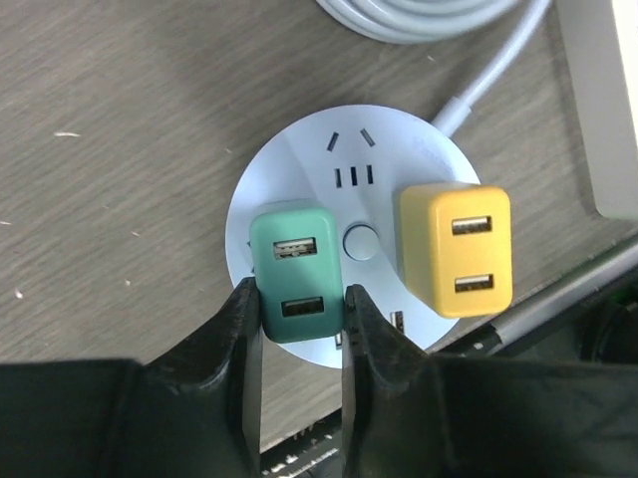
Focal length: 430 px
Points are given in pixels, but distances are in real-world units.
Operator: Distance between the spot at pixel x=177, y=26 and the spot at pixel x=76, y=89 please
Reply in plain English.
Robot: About 2.0 inches apart.
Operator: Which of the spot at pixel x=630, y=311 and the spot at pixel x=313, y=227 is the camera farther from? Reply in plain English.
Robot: The spot at pixel x=630, y=311 sits farther back.
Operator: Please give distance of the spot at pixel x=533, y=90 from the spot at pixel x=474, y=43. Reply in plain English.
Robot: ~1.4 inches
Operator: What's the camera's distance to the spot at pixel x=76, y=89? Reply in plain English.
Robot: Looks like 7.1 inches.
